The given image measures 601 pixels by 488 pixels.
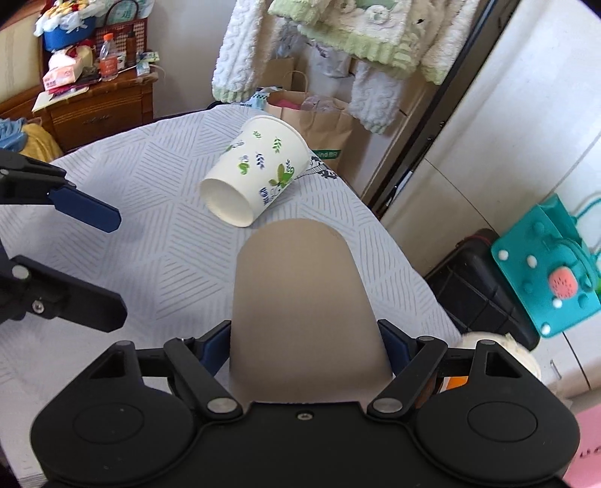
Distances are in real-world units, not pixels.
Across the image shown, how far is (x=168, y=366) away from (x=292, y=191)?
0.710 ft

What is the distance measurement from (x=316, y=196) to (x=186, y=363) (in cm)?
22.7

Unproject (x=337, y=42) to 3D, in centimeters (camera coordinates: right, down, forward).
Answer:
(7.0, -46.8, 45.9)

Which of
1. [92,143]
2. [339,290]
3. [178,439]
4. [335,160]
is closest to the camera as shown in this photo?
[178,439]

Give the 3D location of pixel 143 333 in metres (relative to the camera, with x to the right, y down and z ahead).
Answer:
(-0.112, 0.050, 0.168)

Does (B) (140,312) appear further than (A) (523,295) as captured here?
No

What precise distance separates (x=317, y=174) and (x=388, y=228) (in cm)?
79.7

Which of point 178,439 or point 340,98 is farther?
point 340,98

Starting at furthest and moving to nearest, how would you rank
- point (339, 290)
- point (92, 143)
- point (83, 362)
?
point (92, 143), point (83, 362), point (339, 290)

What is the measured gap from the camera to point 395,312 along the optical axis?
0.766 ft

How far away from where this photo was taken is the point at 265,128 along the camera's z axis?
0.700 ft

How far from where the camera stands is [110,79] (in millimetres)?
615

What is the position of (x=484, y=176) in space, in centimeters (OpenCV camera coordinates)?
(51.8, -24.4, 65.7)

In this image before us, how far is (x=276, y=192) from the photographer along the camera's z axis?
22.2 cm

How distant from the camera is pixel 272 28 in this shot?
0.60 m

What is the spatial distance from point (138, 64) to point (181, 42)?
334 mm

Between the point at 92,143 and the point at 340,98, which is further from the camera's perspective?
the point at 340,98

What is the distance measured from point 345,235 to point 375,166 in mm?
961

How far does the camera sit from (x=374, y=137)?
103.8cm

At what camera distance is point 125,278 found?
0.18m

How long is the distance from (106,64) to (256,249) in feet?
3.25

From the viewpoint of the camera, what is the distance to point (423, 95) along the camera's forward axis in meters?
0.79

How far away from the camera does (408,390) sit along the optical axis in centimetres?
6.1
